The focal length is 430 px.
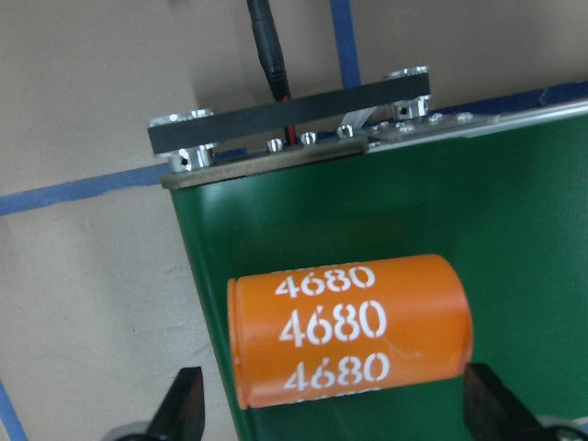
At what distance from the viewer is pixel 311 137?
0.559ft

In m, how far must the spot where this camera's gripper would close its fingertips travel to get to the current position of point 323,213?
0.062

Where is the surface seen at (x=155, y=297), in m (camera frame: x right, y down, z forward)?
(-0.082, 0.044, 0.248)

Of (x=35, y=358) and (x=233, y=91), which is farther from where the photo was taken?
(x=35, y=358)

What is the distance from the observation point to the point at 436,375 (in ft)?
0.492

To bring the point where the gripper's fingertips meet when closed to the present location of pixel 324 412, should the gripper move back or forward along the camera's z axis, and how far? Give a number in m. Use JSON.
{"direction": "forward", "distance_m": 0.035}

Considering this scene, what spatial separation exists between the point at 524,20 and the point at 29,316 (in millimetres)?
320

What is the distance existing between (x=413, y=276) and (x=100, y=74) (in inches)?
7.06

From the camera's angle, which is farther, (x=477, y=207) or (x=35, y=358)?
(x=35, y=358)

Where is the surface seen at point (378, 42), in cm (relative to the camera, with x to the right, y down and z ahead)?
(4.3, -9.4, 22.3)

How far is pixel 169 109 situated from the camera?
0.221m

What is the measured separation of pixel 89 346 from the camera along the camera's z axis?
25.2 centimetres

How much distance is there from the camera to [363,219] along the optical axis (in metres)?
0.174

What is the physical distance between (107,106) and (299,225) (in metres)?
0.124

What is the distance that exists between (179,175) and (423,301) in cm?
10.0

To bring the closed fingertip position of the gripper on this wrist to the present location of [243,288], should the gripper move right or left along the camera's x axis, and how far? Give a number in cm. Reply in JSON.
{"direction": "left", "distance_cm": 3.1}

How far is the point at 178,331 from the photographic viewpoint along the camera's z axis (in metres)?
0.255

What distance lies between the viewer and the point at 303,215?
0.558 ft

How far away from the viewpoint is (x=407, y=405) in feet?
0.654

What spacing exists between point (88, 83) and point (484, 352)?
232mm

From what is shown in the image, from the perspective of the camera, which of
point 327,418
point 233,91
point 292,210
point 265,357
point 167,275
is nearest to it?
point 265,357

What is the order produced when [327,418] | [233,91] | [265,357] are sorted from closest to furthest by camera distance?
[265,357] → [327,418] → [233,91]

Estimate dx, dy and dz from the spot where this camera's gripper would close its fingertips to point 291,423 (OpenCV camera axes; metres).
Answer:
(-0.015, 0.035, 0.035)

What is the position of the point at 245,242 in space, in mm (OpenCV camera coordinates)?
(-20, 8, 170)

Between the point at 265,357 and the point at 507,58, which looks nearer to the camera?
the point at 265,357

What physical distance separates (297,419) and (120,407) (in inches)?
5.21

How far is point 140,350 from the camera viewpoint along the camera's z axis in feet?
0.839
